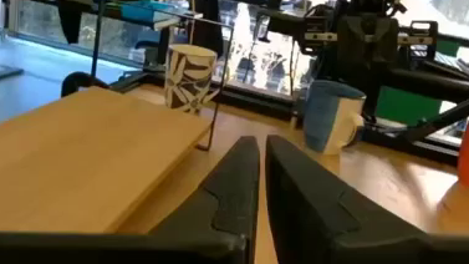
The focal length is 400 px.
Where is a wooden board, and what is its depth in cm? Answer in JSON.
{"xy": [83, 155], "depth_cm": 41.9}
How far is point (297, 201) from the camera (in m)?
0.072
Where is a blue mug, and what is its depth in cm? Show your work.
Pixel: (335, 100)
Edge pixels: (332, 154), (336, 83)
Apparent size = sqrt((336 - 332)^2 + (154 - 83)^2) = 71 px
Real size ≈ 11.4 cm
Depth = focal length * real size / apparent size = 400 * 11.4 / 71 = 64.2 cm
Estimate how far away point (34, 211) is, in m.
0.320
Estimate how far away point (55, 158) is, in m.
0.400
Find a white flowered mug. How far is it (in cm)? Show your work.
Pixel: (190, 59)
Edge pixels: (166, 78), (210, 78)
Apparent size = 210 - 166 = 44 px
Real size ≈ 7.6 cm
Depth = focal length * real size / apparent size = 400 * 7.6 / 44 = 69.1 cm
